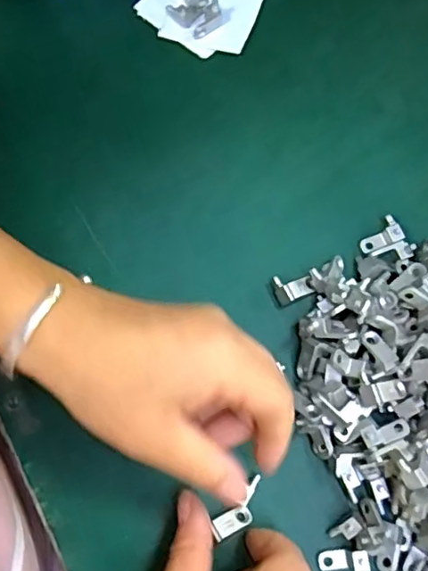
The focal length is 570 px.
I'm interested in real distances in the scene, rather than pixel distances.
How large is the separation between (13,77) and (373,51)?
0.239m

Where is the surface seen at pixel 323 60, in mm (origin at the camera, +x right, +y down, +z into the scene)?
(71, -147, 365)

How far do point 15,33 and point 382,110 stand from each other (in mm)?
249

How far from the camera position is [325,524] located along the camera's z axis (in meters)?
0.295

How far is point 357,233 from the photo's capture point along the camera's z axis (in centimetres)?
33.5

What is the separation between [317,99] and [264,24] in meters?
0.063

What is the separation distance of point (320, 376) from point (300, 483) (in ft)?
0.182

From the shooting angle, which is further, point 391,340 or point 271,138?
point 271,138

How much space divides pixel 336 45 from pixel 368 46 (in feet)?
0.070

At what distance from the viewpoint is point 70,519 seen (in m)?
0.291

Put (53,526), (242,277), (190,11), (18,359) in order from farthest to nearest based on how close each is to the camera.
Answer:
(190,11) → (242,277) → (53,526) → (18,359)

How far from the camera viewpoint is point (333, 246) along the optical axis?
1.090 feet

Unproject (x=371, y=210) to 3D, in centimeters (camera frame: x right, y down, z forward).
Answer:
(9.3, -4.5, 33.9)

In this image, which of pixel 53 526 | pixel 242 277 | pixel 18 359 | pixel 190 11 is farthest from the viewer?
pixel 190 11

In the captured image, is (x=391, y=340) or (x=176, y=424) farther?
(x=391, y=340)

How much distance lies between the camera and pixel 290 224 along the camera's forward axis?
1.098ft

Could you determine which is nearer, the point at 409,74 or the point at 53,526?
the point at 53,526

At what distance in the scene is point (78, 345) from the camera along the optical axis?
22.9 centimetres

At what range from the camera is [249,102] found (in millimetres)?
355

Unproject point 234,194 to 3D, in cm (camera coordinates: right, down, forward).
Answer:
(1.2, -5.5, 33.9)

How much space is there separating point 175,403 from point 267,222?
14.1 cm

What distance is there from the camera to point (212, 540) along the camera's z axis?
0.277 metres

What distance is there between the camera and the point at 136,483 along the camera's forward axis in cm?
29.6
